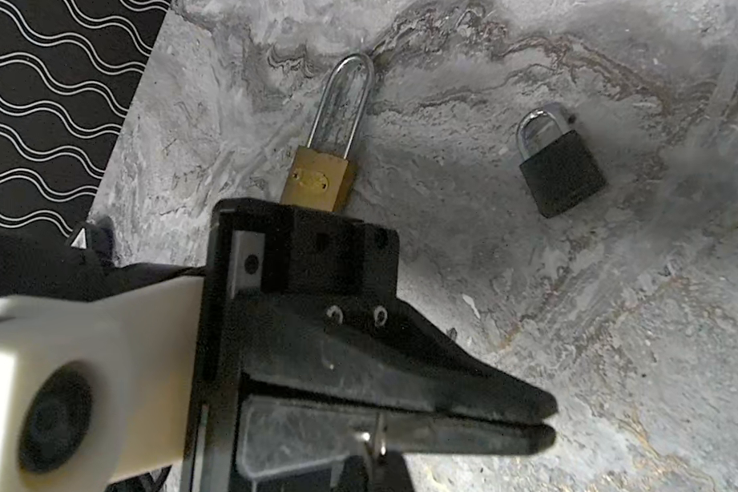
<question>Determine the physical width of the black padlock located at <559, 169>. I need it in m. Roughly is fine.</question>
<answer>0.03 m, roughly.</answer>
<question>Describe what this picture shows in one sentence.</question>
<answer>A black robotic gripper extends over a grey marble-patterned surface where a brass padlock and a black padlock are lying.</answer>
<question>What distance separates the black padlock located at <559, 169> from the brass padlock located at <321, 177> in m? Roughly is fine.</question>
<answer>Best guess: 0.16 m.</answer>
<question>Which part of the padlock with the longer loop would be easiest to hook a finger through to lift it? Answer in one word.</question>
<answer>Shackle</answer>
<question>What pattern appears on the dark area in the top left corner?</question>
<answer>White wavy lines</answer>
